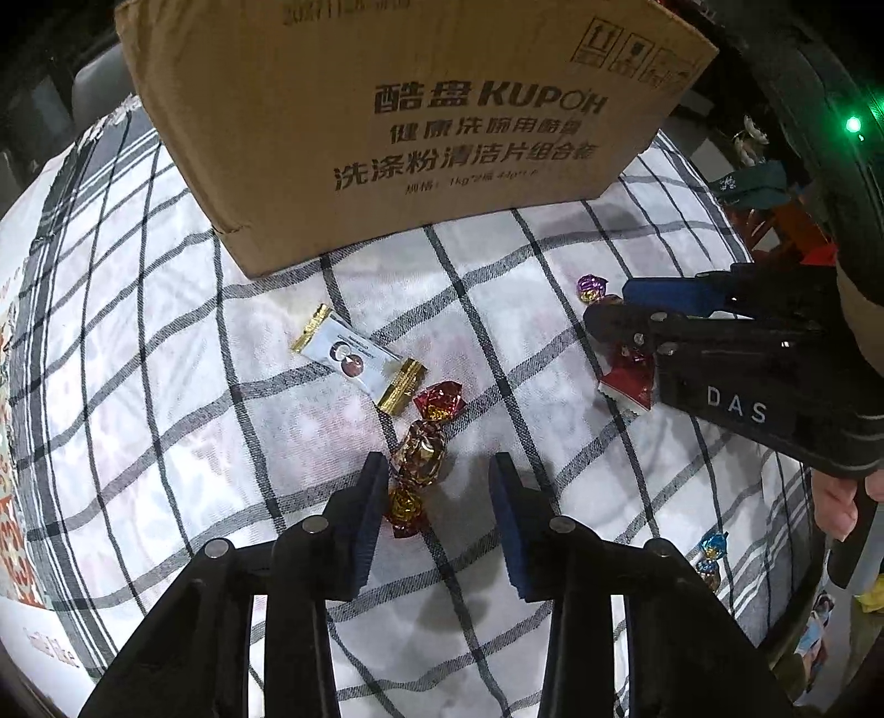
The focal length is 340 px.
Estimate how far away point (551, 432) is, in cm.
15.5
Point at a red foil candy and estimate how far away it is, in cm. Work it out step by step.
Location: (440, 402)
Edges: (418, 410), (461, 395)
Apparent size = √((461 − 418)² + (410 − 395)²) = 46 px
Real size ≈ 1.9 cm
Depth = focal length × real size ÷ apparent size = 340 × 1.9 ÷ 46 = 14.0 cm
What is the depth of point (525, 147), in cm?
12.7
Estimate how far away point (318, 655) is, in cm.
4.2
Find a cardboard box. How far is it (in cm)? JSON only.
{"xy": [314, 125], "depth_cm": 8.1}
